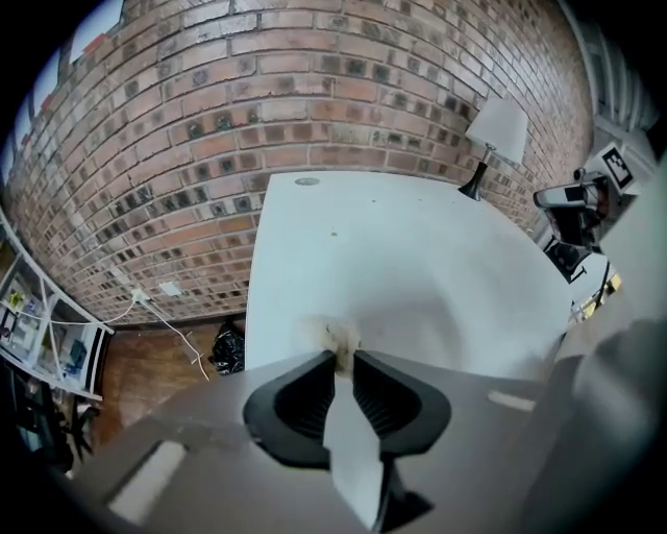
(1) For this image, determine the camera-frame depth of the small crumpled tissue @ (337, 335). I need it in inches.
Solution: 4.4 in.
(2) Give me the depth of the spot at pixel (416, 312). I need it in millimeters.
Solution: 143 mm.
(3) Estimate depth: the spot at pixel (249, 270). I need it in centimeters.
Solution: 62.2 cm.
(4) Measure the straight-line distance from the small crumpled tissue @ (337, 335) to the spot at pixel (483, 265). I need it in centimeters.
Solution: 25.8 cm.
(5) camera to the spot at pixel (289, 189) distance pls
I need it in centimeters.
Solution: 30.8 cm.
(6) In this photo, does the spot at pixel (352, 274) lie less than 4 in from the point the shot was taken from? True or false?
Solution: False.
